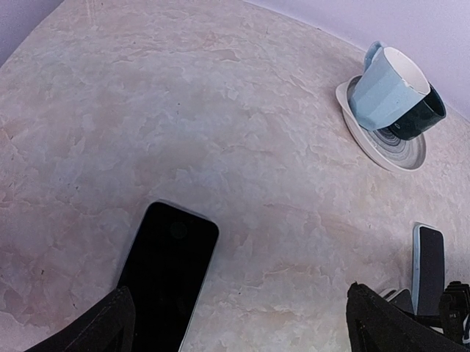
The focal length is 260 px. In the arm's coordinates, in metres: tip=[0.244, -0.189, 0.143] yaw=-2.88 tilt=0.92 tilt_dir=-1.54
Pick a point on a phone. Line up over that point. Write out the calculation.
Phone: at (169, 259)
Where the gripper would land: (195, 295)
Offset right in the picture ≈ -0.024 m
Offset up in the picture ≈ 0.031 m
Picture right, in the arm's axes = (cos(yaw), sin(yaw)) = (cos(-2.88), sin(-2.88)) = (-0.966, -0.259)
Picture up, in the arm's axes = (-sin(yaw), cos(yaw)) = (0.259, -0.966)
Move = offset right × picture right + offset up × picture up = -0.024 × (-0.966, -0.259) + 0.031 × (0.259, -0.966) = (0.031, -0.024) m
Goal = tip + move = (0.244, -0.189) + (0.031, -0.024) = (0.275, -0.213) m
Length of the move = √(0.031² + (-0.024)²) = 0.039 m
Already lined up (within 0.02 m)? 0.039 ≥ 0.02, so no
